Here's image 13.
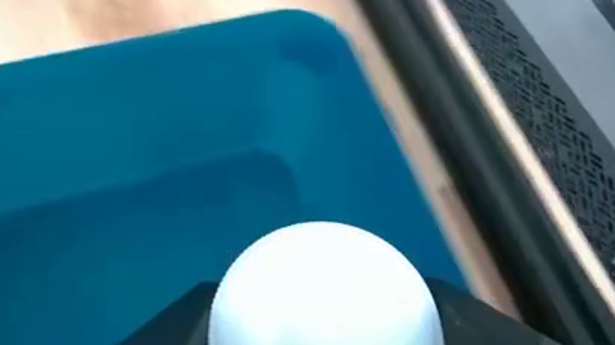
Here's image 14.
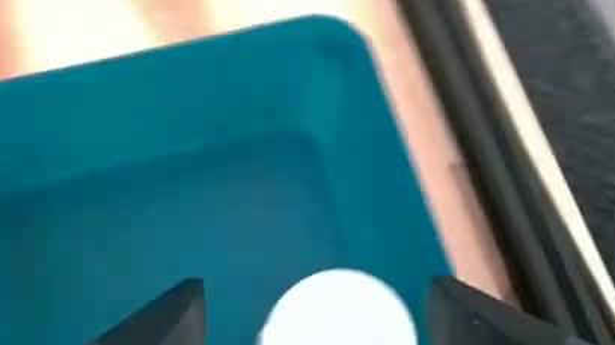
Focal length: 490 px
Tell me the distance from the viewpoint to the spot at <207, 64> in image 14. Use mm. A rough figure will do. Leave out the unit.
181

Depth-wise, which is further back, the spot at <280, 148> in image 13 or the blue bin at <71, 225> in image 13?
spot at <280, 148> in image 13

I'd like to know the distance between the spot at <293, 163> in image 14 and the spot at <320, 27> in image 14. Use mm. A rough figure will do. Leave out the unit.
69

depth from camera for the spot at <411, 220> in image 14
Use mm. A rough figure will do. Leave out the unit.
171

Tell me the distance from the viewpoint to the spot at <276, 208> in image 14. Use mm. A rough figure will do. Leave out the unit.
222

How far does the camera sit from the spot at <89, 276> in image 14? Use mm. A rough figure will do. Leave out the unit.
199

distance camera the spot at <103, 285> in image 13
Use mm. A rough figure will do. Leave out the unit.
169

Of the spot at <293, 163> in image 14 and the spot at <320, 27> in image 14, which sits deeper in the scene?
spot at <293, 163> in image 14

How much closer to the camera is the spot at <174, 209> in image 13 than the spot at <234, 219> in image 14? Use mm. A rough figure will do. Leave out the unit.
30

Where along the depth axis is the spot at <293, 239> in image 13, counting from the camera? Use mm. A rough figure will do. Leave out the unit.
95

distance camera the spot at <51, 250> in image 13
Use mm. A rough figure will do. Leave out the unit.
171

